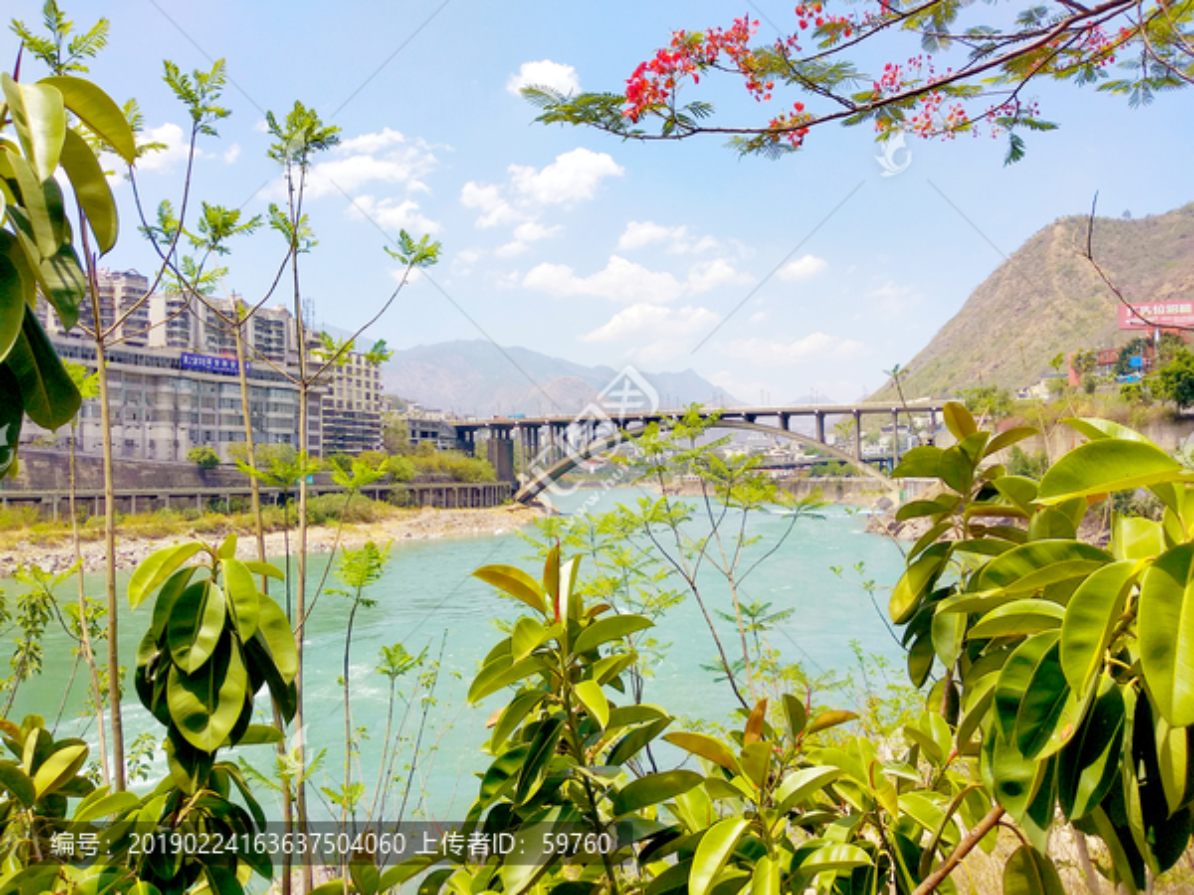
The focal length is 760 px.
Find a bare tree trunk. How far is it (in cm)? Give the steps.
Pixel: (108, 536)
Opposite edges: (84, 229), (116, 790)
Size in the image = √((116 − 84)² + (790 − 229)²) = 562 px
True size ≈ 250.0 cm
Distance = focal length × true size ÷ size in the image = 760 × 250.0 ÷ 562 = 338.1 cm
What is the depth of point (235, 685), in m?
2.880
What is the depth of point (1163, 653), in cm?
261.4
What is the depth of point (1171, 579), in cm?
262.1
